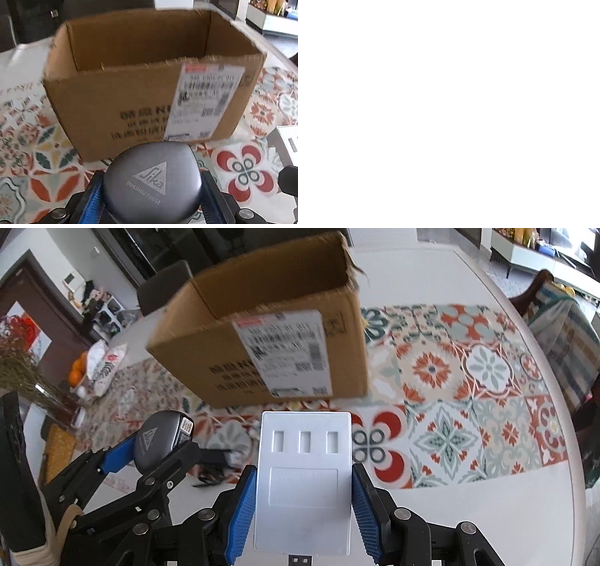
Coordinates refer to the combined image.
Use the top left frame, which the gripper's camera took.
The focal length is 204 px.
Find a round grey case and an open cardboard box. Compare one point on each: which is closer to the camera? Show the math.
Round grey case: at (153, 190), depth ≈ 9.7 cm
Open cardboard box: at (151, 77), depth ≈ 18.4 cm
Depths: 9.7 < 18.4
Closer to the camera: round grey case
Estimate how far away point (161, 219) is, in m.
0.090
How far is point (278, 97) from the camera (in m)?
0.375
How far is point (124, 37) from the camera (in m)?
0.293
